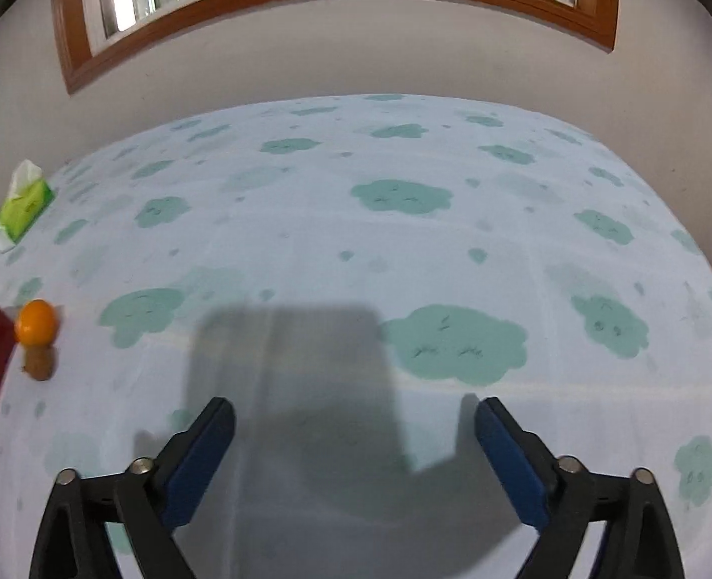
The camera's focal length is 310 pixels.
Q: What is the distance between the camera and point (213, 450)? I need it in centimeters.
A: 8.4 centimeters
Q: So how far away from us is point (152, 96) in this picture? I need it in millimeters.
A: 579 millimeters
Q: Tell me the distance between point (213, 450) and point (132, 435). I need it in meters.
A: 0.062 meters
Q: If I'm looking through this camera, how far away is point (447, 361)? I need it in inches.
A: 5.0 inches
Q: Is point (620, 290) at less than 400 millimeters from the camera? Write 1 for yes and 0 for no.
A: 1
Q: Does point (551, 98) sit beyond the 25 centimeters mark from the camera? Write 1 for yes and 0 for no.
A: 1
